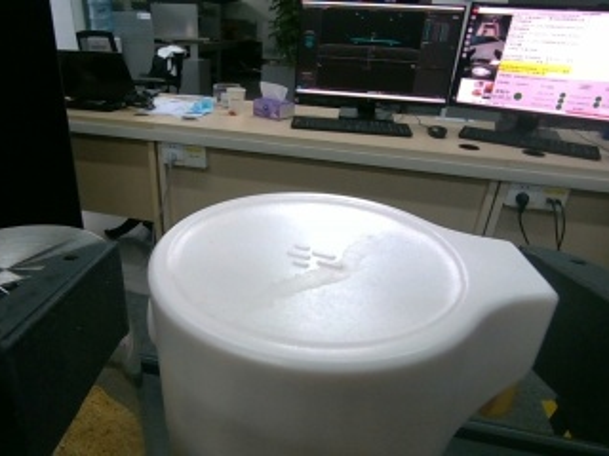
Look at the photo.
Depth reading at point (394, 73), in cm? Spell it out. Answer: one hundred sixty-eight centimetres
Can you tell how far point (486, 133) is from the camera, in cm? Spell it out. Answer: one hundred fifty-eight centimetres
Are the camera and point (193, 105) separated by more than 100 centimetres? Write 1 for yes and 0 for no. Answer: 1
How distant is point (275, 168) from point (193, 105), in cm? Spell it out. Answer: fifty-five centimetres
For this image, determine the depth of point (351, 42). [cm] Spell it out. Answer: one hundred sixty-five centimetres
